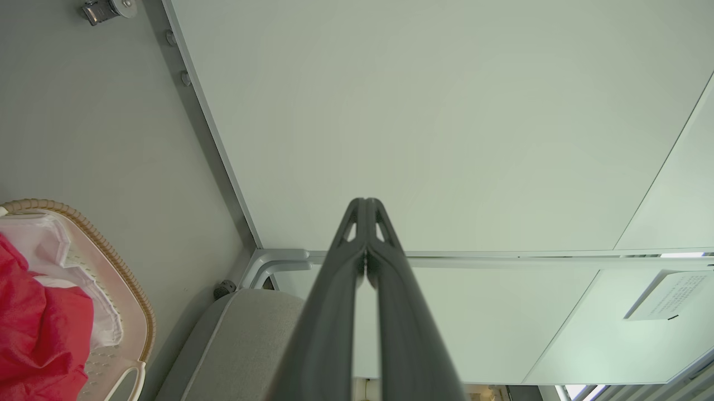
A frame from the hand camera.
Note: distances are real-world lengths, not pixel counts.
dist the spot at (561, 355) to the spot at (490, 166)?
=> Approximately 111.4 centimetres
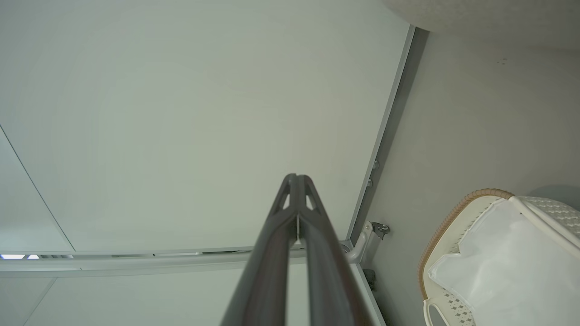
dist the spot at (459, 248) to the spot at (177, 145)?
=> Approximately 75.7 centimetres
